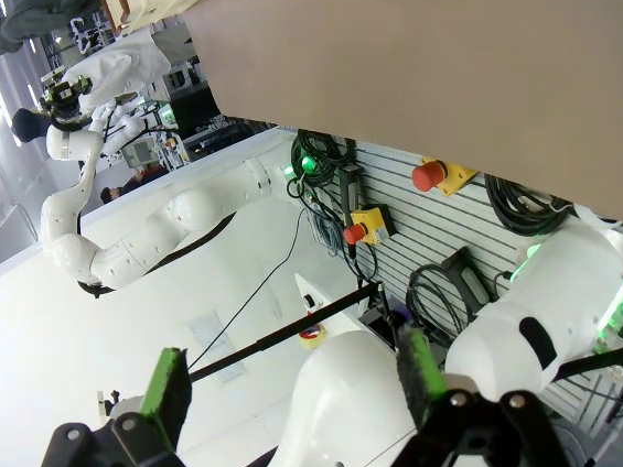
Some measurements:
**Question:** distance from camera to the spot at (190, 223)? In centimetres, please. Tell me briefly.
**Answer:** I'd say 93.6cm.

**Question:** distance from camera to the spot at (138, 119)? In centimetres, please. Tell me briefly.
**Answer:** I'd say 265.4cm.

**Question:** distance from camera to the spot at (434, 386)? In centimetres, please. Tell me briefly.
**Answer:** I'd say 10.6cm.

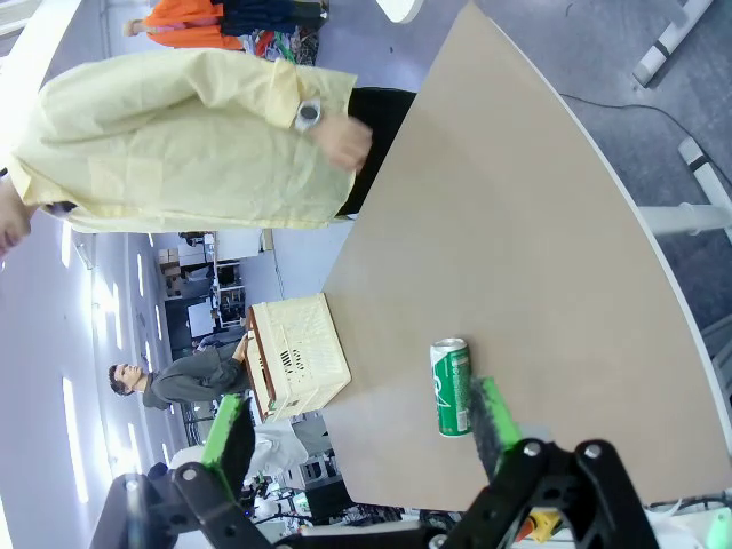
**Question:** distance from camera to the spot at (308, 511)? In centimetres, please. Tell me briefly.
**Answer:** I'd say 277.4cm.

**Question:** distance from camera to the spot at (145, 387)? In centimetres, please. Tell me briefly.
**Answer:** I'd say 194.8cm.

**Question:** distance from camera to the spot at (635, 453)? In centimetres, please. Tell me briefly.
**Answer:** I'd say 31.8cm.

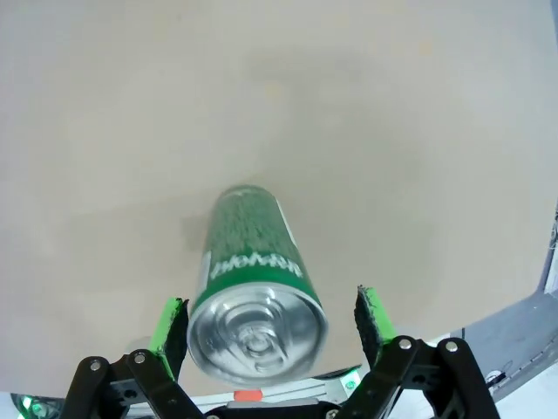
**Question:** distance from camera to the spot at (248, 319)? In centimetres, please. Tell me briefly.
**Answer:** I'd say 10.5cm.

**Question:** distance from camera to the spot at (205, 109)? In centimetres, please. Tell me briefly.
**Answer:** I'd say 20.3cm.

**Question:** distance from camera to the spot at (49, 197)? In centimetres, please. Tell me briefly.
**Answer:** I'd say 20.7cm.

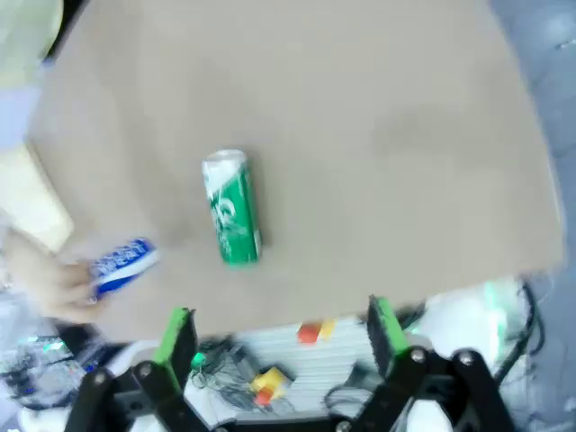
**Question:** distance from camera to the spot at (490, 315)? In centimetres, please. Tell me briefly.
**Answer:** I'd say 43.8cm.

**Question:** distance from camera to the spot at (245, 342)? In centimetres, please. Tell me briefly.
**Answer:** I'd say 80.2cm.

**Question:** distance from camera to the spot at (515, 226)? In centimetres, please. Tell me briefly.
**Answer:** I'd say 27.3cm.

